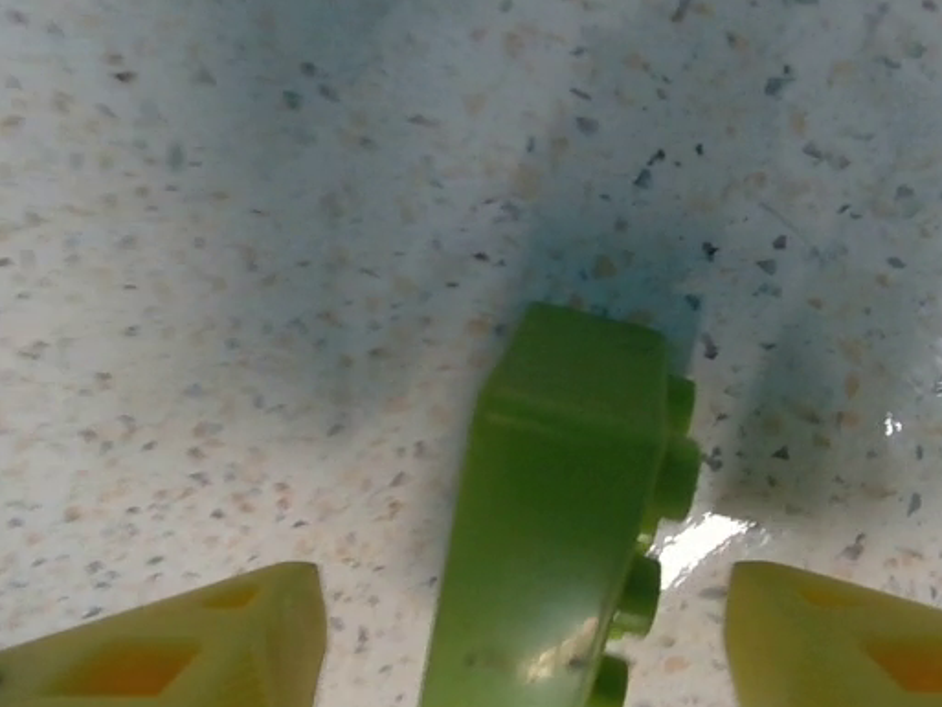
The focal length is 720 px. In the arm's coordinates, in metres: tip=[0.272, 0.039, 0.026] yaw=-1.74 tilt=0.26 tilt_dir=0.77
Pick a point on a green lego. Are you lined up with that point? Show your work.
Green lego: pixel (581, 456)
Going straight down, the gripper lands at: (523, 597)
Gap right in the image ≈ 0.009 m
Gap up in the image ≈ 0.028 m
Image right, in the arm's axes = (cos(yaw), sin(yaw)) = (cos(-1.74), sin(-1.74)) = (-0.168, -0.986)
Image up, in the arm's axes = (-sin(yaw), cos(yaw)) = (0.986, -0.168)
Move = gap right * image right + gap up * image up = 0.009 * (-0.168, -0.986) + 0.028 * (0.986, -0.168) = (0.026, -0.014) m
Target = tip + move = (0.272, 0.039) + (0.026, -0.014) = (0.298, 0.025) m
Length of the move = sqrt(0.026^2 + (-0.014)^2) = 0.030 m
Lined up (within 0.02 m)? 0.030 >= 0.02, so no
